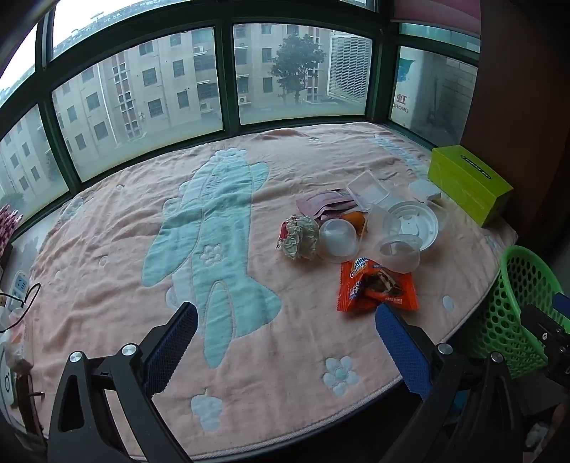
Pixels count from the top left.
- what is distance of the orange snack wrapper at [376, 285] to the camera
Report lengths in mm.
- 239mm
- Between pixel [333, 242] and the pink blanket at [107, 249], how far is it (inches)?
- 16.0in
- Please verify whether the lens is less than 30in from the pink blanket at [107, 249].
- yes
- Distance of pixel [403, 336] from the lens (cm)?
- 7.9cm
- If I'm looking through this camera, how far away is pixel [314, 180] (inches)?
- 17.3in
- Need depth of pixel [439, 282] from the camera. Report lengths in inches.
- 10.3in
